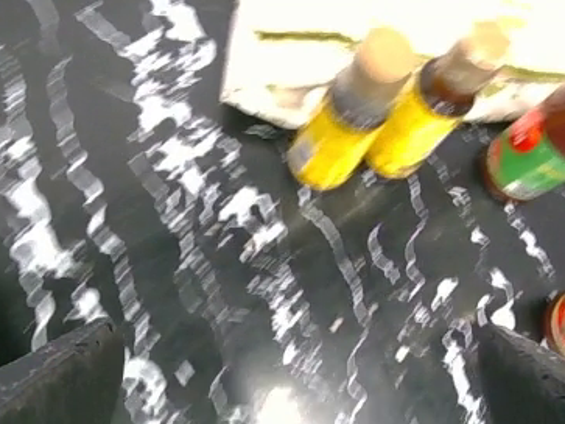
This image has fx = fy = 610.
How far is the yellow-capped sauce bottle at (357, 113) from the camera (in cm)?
31.5
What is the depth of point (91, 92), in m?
0.40
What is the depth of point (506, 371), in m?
0.13
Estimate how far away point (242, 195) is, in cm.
40.7
